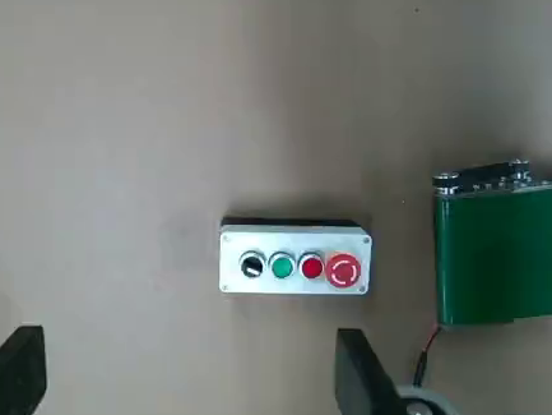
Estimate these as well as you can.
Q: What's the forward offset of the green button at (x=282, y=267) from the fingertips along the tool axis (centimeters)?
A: 38.3
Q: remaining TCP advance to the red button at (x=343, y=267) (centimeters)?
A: 37.6
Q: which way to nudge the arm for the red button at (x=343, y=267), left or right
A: right
